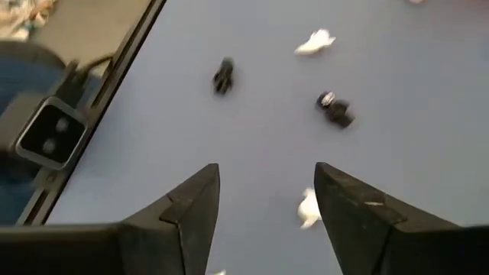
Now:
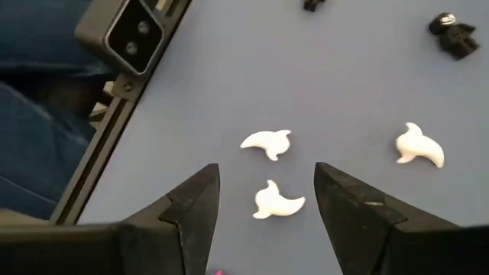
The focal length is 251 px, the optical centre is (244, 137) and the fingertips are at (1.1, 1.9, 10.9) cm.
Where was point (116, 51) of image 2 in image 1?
[33, 151]
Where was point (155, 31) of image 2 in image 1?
[75, 127]
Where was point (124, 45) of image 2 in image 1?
[42, 144]
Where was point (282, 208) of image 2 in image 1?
out of view
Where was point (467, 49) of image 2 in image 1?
[346, 120]
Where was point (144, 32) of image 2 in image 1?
[63, 129]
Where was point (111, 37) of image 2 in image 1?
[23, 140]
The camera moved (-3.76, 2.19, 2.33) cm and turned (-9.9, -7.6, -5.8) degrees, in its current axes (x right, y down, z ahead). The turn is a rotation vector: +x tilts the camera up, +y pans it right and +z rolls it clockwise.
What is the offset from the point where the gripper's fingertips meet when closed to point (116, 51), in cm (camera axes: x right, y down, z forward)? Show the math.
Same point in image 1: (33, 151)
Lens distortion: small
Corrected for the turn = (33, 151) rotated by (9.9, 7.6, 5.8) degrees = (84, 90)
Parallax in y = 90 − 51 = 39 px
Pixels from centre = 90 − 137 = -47 px
Depth = (focal length × move down − pixels from centre × move ahead) ÷ parallax = (251 × 2.19 − (-47) × 2.33) ÷ 39 = (549.69 − (-109.51)) ÷ 39 = 659.2 ÷ 39 = 16.9 cm
Right of the camera = (x − centre x) × depth ÷ focal length = (116 − 244) × 16.9 ÷ 251 = -8.6 cm
Down from the camera = (y − centre y) × depth ÷ focal length = (51 − 137) × 16.9 ÷ 251 = -5.8 cm
Offset = (right, down, depth) − fingertips = (-8.6, -5.8, 16.9) − (1.1, 1.9, 10.9) = (-9.7, -7.7, 6.0) cm
Between the fingers? no
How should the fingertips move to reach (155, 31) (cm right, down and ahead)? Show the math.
Same point in image 1: (75, 127)
Lens distortion: small
Corrected for the turn = (75, 127) rotated by (9.9, 7.6, 5.8) degrees = (120, 71)
Parallax in y = 71 − 31 = 40 px
Pixels from centre = 71 − 137 = -66 px
Depth = (focal length × move down − pixels from centre × move ahead) ÷ parallax = (251 × 2.19 − (-66) × 2.33) ÷ 40 = (549.69 − (-153.78)) ÷ 40 = 703.47 ÷ 40 = 17.6 cm
Right of the camera = (x − centre x) × depth ÷ focal length = (155 − 244) × 17.6 ÷ 251 = -6.2 cm
Down from the camera = (y − centre y) × depth ÷ focal length = (31 − 137) × 17.6 ÷ 251 = -7.4 cm
Offset = (right, down, depth) − fingertips = (-6.2, -7.4, 17.6) − (1.1, 1.9, 10.9) = (-7.3, -9.3, 6.7) cm
Between the fingers? no
